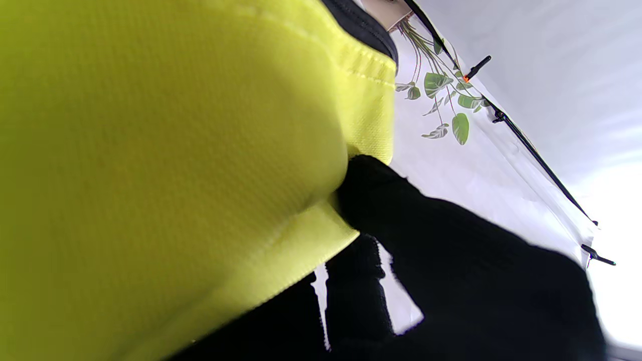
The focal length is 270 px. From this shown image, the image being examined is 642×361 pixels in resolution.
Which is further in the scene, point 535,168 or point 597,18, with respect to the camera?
point 535,168

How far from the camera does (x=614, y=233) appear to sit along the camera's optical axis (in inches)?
36.17

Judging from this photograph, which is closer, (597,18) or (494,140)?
(597,18)

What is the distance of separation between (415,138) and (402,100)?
131mm

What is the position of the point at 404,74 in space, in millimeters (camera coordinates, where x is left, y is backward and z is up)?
(-302, -863, 333)

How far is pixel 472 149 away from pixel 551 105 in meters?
0.281

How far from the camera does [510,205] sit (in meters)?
0.814

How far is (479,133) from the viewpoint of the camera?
889 mm

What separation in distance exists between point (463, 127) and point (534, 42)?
29.4cm

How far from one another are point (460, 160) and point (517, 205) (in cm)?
22.7

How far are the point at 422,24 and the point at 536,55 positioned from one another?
353 mm

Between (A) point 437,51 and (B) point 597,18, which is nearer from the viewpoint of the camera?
(B) point 597,18

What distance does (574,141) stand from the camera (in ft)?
2.802

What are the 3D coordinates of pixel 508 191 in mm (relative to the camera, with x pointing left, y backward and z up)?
(-612, -835, -37)

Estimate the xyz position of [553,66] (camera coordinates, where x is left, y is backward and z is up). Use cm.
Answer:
(-71.4, -78.6, 33.0)

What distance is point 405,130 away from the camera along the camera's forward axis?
0.784 metres

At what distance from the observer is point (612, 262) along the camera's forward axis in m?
0.857

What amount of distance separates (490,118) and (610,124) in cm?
30.1

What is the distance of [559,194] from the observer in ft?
3.002

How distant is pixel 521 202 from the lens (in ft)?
2.752

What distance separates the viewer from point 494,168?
85.4cm
